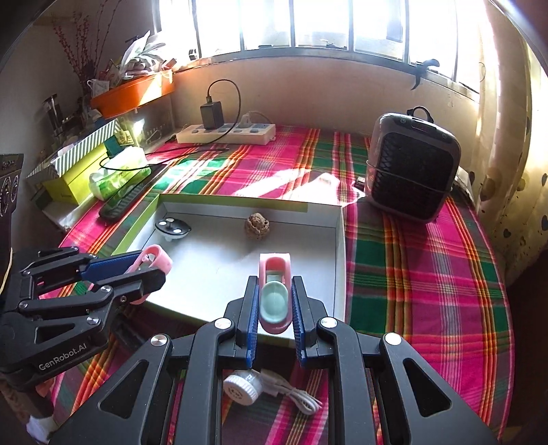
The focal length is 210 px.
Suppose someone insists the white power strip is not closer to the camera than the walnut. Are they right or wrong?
right
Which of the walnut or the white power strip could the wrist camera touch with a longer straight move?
the white power strip
